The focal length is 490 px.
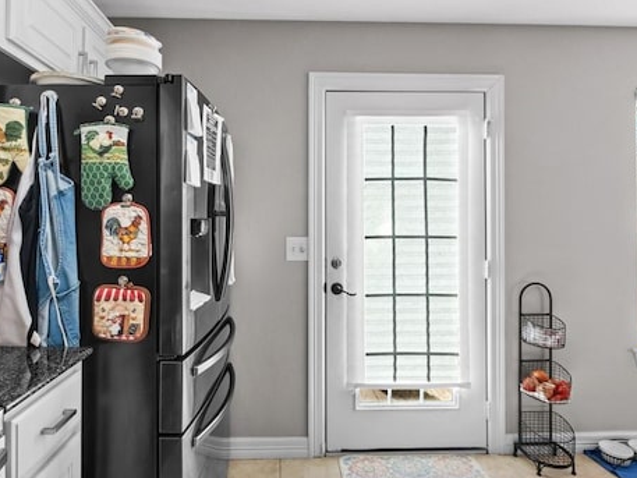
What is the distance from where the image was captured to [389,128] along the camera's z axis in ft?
9.15

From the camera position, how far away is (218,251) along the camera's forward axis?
2043 mm

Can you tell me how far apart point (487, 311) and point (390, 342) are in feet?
1.89

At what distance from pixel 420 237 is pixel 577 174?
987 millimetres

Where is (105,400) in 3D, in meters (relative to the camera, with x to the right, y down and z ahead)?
(-0.71, 0.53, 1.61)

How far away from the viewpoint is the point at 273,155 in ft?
8.99

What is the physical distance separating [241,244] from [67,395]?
4.70 feet

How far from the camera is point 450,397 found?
286 centimetres

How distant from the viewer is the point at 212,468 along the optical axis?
2004 mm

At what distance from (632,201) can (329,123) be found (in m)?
1.80

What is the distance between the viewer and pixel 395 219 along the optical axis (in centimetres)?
280

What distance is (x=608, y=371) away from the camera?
9.64ft

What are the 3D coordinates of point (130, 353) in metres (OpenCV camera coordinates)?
(-0.63, 0.38, 1.61)

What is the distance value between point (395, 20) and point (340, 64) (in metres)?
0.39

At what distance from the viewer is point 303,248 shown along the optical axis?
108 inches

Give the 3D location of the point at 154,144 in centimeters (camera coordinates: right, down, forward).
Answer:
(-55, -32, 161)

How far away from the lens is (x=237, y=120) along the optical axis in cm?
272

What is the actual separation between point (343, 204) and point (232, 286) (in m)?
0.77
